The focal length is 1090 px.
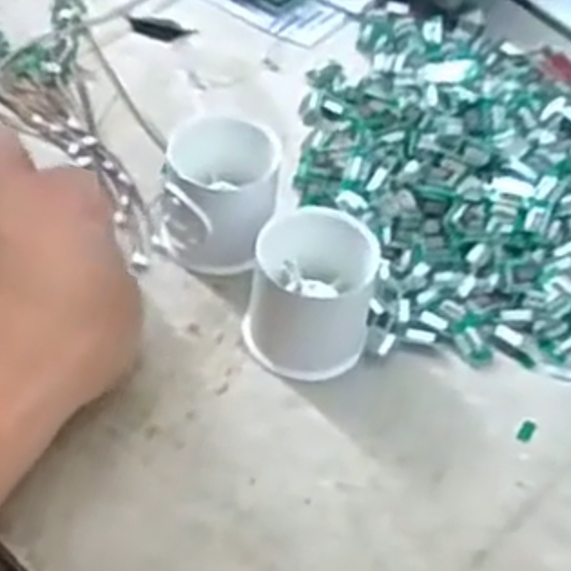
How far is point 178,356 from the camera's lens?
1.566ft

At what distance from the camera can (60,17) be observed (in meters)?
0.622

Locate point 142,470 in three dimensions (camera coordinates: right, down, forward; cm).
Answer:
(-5.9, 7.6, 44.0)

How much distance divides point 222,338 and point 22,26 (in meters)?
0.244

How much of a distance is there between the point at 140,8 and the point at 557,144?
24.7 cm

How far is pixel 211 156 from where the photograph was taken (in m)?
0.498

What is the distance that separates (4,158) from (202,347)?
118mm

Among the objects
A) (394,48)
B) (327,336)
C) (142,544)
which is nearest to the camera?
(142,544)

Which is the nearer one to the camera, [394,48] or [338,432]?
[338,432]

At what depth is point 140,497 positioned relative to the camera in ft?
1.420

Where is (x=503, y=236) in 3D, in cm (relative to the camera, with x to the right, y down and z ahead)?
(10.0, -2.2, 52.3)

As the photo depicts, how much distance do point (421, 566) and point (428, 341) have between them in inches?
4.32

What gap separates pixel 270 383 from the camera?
471mm

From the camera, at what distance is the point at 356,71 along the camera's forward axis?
0.601 meters

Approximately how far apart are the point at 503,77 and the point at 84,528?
0.329 meters

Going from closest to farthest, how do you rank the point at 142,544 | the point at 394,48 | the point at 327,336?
the point at 142,544
the point at 327,336
the point at 394,48

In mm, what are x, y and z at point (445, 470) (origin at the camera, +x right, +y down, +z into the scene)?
(65, 76, 451)

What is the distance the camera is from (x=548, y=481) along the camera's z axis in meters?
0.457

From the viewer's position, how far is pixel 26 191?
423 millimetres

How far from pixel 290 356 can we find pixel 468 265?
0.100 m

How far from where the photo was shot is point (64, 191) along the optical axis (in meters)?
0.425

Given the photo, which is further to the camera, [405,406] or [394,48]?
[394,48]

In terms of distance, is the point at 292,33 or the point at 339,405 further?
the point at 292,33
